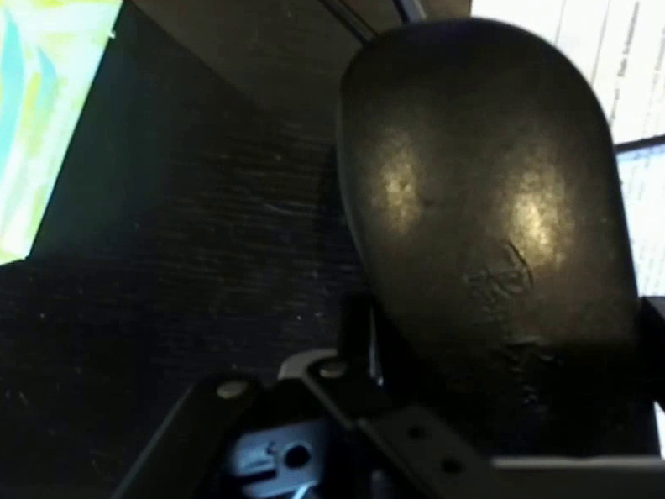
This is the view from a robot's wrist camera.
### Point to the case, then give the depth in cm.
(484, 156), 14.7 cm

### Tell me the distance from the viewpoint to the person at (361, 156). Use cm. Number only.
not in this picture

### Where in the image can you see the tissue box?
no tissue box visible

